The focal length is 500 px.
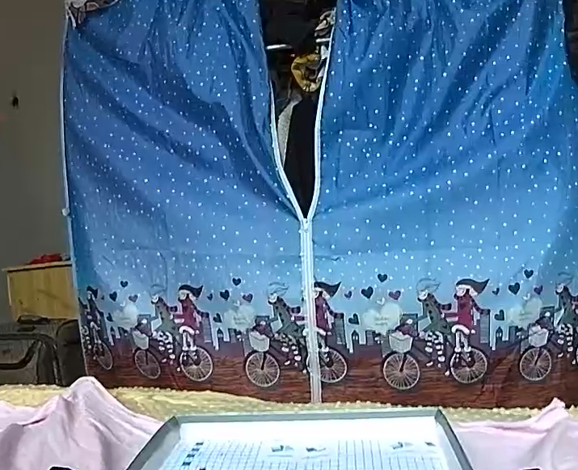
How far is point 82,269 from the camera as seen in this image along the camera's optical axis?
1.438 metres

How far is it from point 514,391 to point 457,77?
2.633 feet

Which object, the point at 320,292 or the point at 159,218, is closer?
the point at 320,292

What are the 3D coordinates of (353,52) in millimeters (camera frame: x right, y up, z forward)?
(160, 471, 1210)

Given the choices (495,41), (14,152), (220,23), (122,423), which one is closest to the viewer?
(122,423)

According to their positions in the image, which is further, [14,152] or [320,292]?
[14,152]

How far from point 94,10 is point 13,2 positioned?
1798mm

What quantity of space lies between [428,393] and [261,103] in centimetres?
86.5

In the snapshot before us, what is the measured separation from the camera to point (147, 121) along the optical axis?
138.3 centimetres

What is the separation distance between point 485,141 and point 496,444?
2.676 feet

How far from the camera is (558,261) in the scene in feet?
3.609

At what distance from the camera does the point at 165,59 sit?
1.344m

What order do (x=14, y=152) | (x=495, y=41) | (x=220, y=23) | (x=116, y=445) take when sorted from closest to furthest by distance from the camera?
(x=116, y=445), (x=495, y=41), (x=220, y=23), (x=14, y=152)

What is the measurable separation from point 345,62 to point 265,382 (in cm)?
85.6

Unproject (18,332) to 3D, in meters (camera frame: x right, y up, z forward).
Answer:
(-0.920, -0.293, 1.492)

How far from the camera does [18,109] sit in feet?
8.692

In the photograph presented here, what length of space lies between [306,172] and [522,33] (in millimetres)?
688

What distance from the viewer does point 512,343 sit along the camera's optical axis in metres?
1.114

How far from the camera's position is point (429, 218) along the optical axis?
115.8 centimetres

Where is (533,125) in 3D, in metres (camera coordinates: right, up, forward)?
(0.591, 0.291, 1.101)

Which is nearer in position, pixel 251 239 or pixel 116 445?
pixel 116 445

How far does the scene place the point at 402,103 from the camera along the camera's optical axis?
3.990ft

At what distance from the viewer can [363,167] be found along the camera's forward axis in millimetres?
1243
